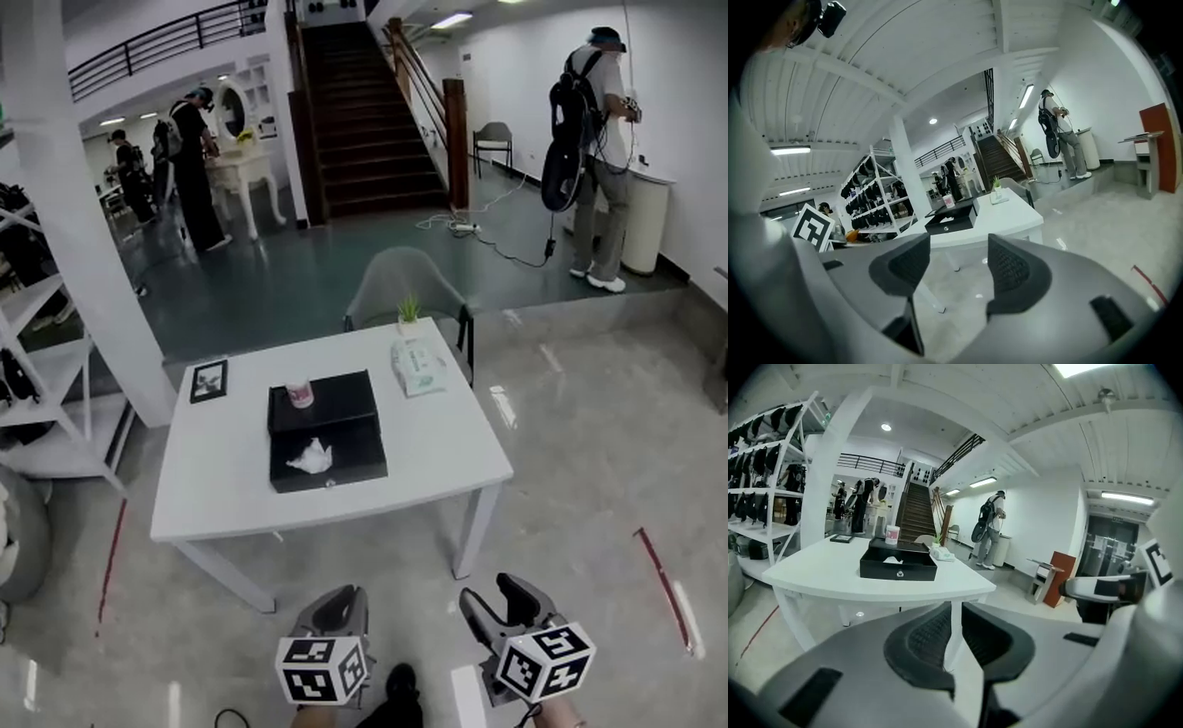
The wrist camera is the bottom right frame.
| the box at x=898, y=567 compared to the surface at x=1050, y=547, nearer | the box at x=898, y=567 |
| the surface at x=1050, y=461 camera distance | 1.81 m |
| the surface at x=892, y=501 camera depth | 4.44 m |
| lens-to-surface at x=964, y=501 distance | 4.88 m |
